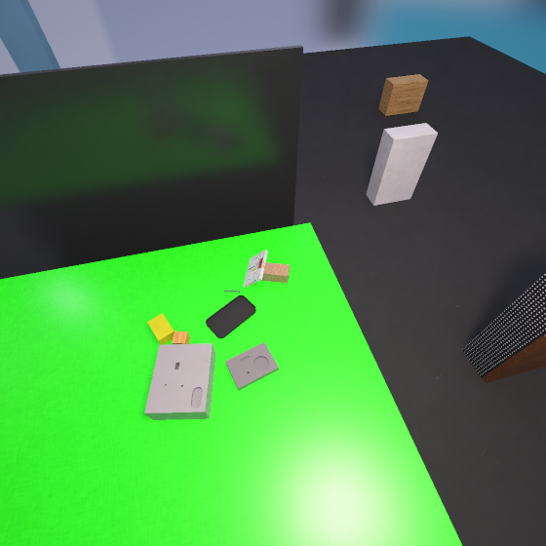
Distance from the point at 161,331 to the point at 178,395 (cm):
22 cm
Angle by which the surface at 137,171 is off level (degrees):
90 degrees
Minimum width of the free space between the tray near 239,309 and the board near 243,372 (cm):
8 cm
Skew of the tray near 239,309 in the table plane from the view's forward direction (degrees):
48 degrees
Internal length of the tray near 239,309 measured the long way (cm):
15 cm
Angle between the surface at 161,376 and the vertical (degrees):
90 degrees
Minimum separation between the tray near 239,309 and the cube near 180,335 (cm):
6 cm
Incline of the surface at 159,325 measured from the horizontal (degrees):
0 degrees
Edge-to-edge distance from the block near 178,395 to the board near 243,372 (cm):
3 cm
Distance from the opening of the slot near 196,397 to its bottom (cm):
1 cm
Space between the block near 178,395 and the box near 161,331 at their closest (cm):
4 cm
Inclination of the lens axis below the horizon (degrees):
52 degrees
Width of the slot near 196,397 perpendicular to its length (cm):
3 cm
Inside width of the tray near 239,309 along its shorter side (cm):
8 cm
